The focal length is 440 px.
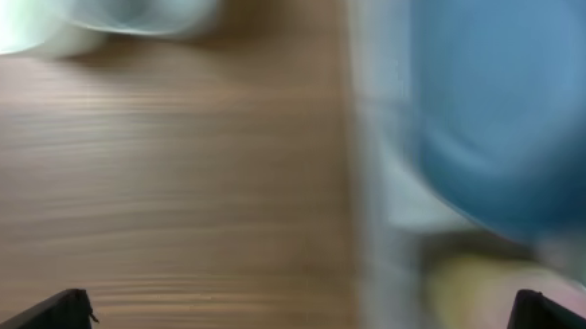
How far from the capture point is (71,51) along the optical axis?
0.301 meters

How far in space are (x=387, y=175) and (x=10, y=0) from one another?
9.78 inches

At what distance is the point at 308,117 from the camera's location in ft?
1.018

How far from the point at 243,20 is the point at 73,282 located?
22.4 cm

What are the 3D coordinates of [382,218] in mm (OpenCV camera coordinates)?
(66, 39, 320)

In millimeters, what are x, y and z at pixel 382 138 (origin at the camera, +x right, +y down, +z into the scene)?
(64, -18, 312)

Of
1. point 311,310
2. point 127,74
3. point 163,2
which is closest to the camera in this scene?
point 163,2

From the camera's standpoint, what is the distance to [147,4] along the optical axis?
0.277 metres

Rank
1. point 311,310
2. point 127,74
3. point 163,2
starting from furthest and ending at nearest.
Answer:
point 311,310 > point 127,74 > point 163,2

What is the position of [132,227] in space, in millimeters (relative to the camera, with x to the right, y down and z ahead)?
(-115, 45, 316)

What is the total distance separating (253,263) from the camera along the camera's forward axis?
321 mm

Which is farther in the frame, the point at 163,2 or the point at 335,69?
the point at 335,69

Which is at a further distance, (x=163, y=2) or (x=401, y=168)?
(x=401, y=168)

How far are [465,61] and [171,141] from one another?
0.217 metres

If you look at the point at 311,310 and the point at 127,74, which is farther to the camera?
the point at 311,310

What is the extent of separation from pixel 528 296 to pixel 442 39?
252mm

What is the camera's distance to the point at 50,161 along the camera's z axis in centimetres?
30.9

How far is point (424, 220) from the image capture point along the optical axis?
1.052 feet

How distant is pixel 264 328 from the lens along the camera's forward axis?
1.073 feet

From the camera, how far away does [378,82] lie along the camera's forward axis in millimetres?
307

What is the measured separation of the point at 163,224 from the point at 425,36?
0.230m

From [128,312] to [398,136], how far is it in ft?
0.770

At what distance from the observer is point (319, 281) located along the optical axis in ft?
1.063
